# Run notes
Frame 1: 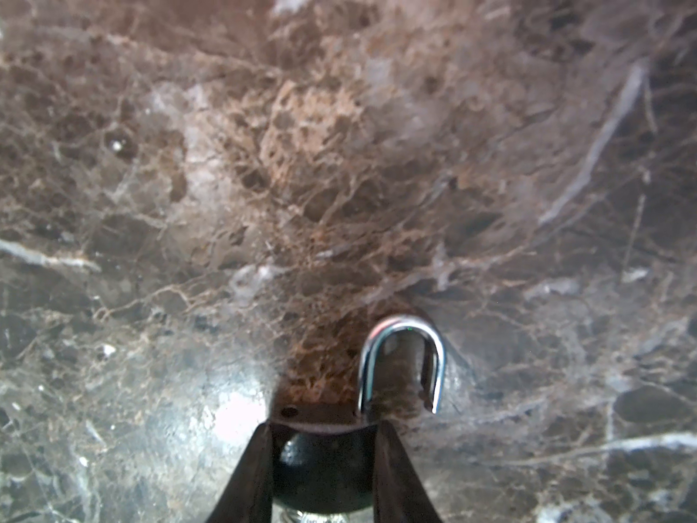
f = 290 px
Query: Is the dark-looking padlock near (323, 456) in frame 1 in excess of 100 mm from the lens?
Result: No
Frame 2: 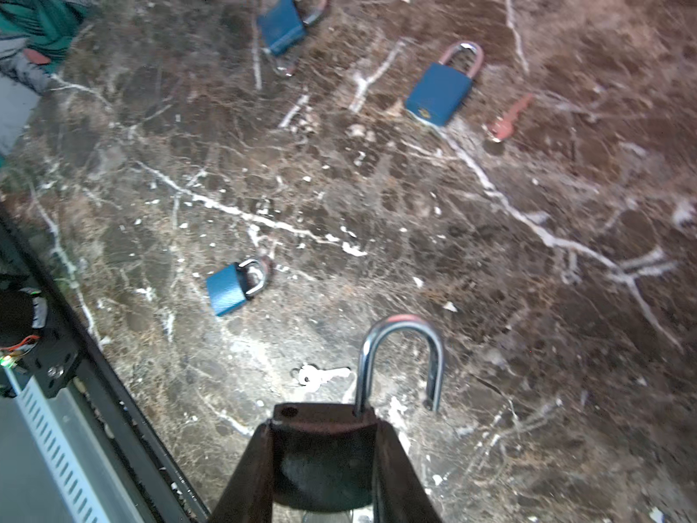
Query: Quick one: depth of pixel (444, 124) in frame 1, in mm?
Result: 84
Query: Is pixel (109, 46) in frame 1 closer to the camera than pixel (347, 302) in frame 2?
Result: Yes
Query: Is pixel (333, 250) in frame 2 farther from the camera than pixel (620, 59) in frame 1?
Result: Yes
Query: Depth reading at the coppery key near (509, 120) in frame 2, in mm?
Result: 236
